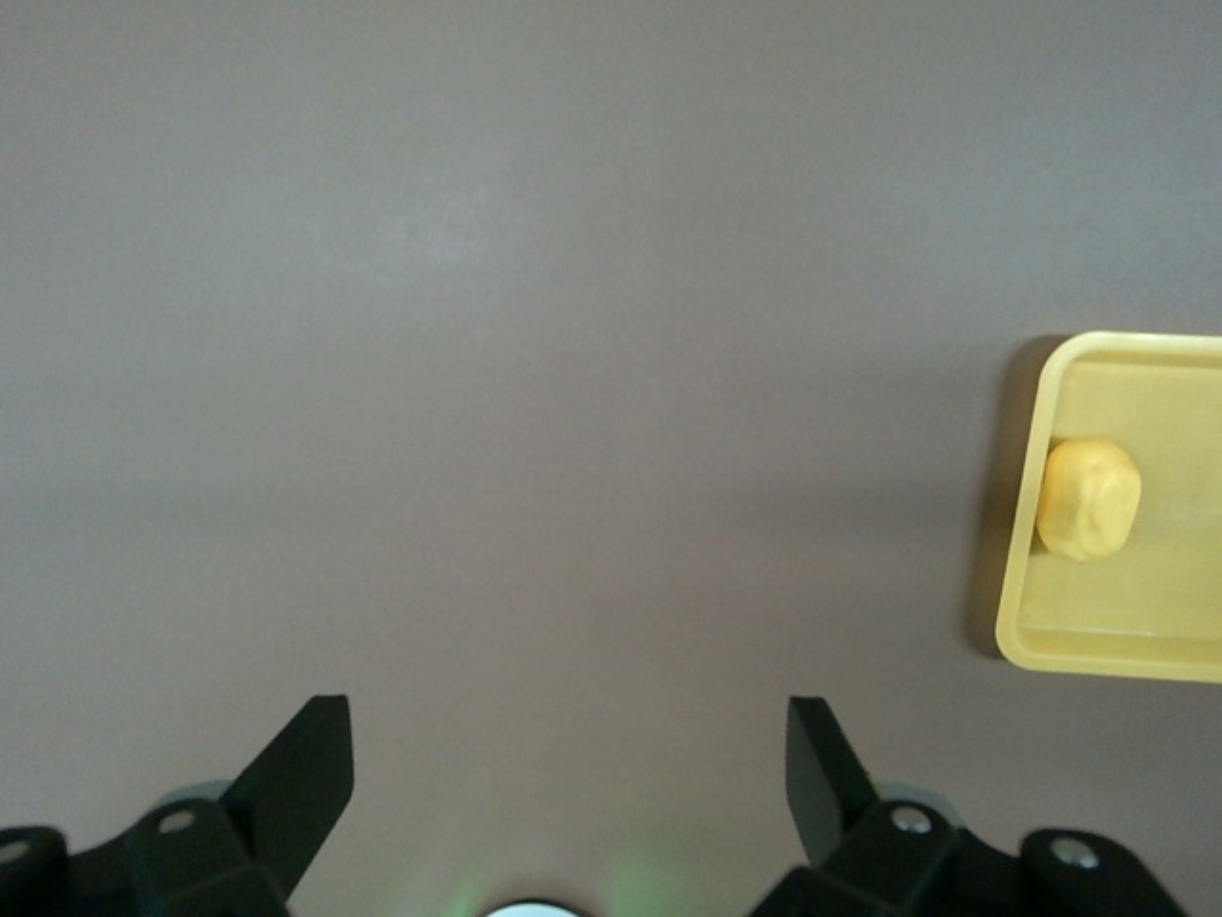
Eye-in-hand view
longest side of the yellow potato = 0.09 m
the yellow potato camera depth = 0.52 m
